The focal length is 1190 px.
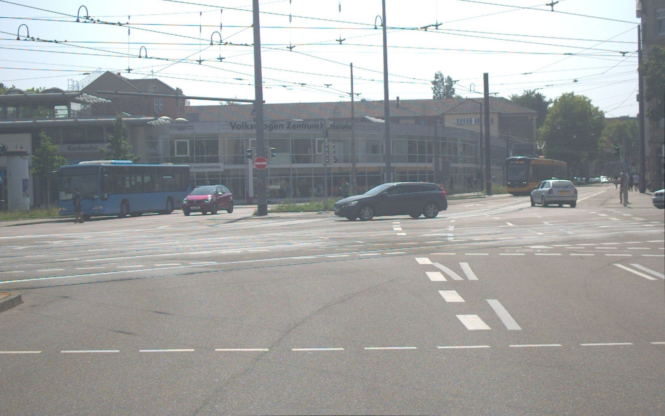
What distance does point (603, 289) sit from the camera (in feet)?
57.2

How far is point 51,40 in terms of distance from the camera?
30.4 m

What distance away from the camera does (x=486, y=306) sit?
1518 centimetres

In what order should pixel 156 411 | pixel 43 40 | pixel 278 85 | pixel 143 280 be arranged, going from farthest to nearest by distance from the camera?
pixel 278 85 > pixel 43 40 > pixel 143 280 > pixel 156 411

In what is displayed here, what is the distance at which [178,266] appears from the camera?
2179 centimetres

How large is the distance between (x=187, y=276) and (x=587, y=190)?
1778 inches

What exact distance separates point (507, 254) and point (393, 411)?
15.8m

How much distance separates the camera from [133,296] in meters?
16.3

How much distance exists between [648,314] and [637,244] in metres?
12.4

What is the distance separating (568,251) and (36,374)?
16303 millimetres

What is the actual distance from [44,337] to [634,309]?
23.8 feet

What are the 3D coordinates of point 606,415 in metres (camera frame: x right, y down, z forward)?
(1.85, 1.41, 7.96)

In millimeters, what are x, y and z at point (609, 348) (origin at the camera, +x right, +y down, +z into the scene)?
(2639, 1360, 11231)

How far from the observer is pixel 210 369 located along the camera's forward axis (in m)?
10.2

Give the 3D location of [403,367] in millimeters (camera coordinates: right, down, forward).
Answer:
(632, 1408, 10263)

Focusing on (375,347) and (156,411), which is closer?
(156,411)

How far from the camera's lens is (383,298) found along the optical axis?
16174 mm

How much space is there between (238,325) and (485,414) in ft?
18.1

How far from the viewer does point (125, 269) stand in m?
21.0

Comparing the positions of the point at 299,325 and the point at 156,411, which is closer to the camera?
the point at 156,411

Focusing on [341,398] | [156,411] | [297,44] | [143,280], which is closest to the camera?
[156,411]

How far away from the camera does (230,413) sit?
808 centimetres
